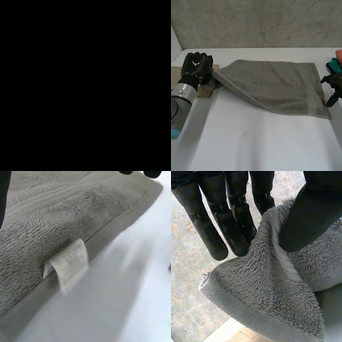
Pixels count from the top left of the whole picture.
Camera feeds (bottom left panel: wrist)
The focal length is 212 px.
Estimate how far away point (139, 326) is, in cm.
18.2
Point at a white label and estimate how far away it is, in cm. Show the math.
Location: (67, 263)
Edges: (57, 254), (81, 277)
Span in the image = √((81 - 57)² + (277 - 254)²) = 33 px
Physical span ≈ 3.2 cm
Depth = focal length · physical span / span in the image = 212 · 3.2 / 33 = 20.6 cm
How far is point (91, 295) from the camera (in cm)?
18.7
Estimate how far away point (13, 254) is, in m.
0.186
